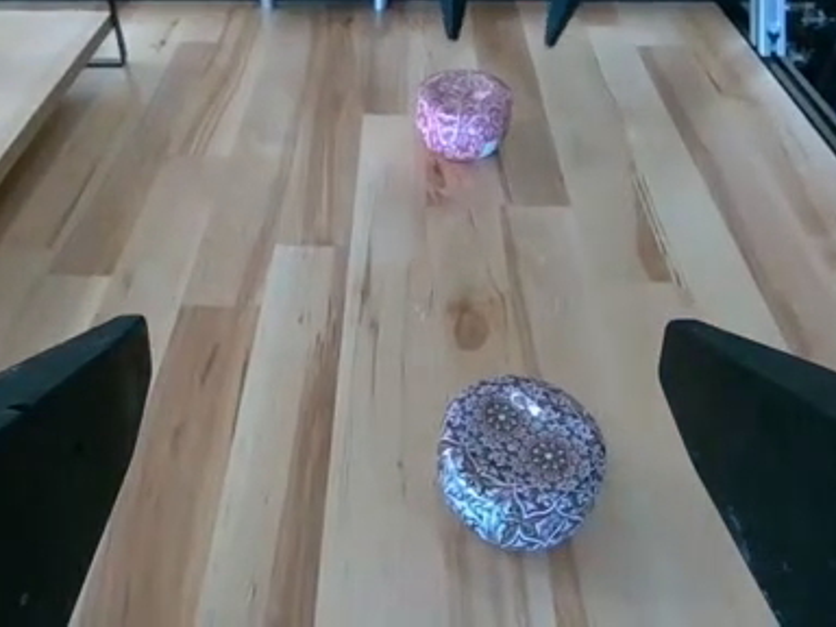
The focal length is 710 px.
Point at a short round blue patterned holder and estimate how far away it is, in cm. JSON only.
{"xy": [521, 453], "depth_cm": 26.3}
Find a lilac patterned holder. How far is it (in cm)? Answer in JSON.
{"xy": [462, 96], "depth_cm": 45.9}
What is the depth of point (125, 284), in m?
0.393
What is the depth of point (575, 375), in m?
0.339
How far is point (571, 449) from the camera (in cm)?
26.4
